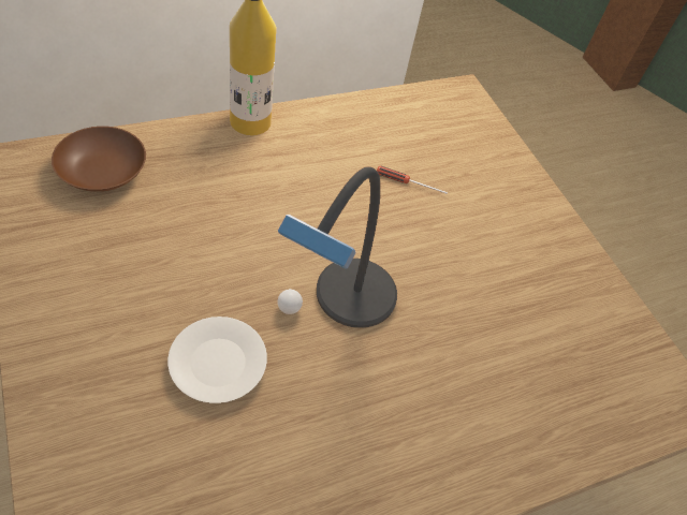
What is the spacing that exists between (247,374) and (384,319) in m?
0.258

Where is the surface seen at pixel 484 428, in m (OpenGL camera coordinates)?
(0.226, -0.275, -1.065)

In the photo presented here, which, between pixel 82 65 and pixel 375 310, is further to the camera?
pixel 82 65

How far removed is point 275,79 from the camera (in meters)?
1.838

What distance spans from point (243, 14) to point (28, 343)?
0.679 metres

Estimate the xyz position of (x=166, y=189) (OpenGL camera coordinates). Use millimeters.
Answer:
(-342, 132, -1284)

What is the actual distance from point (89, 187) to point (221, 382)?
48.2 centimetres

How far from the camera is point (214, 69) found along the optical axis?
1.736 metres

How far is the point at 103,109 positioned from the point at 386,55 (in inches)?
31.42

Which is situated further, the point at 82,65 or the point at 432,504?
the point at 82,65

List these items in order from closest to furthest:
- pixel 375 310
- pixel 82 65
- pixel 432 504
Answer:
pixel 432 504 → pixel 375 310 → pixel 82 65

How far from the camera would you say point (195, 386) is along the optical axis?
1.033 metres

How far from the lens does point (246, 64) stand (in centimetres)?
126.5

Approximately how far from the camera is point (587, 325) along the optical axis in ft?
3.991

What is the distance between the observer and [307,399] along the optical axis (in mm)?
1055

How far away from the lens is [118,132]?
131.4 cm

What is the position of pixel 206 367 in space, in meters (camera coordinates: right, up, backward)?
(-0.219, -0.176, -1.062)

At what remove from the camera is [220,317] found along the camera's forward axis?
110.6cm

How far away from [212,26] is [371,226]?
891 mm

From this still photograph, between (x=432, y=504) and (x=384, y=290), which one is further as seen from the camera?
(x=384, y=290)

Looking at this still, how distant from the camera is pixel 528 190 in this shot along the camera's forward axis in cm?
141.4

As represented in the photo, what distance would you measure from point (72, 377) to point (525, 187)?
0.959 metres

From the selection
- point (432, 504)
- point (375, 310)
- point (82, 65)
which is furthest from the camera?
point (82, 65)
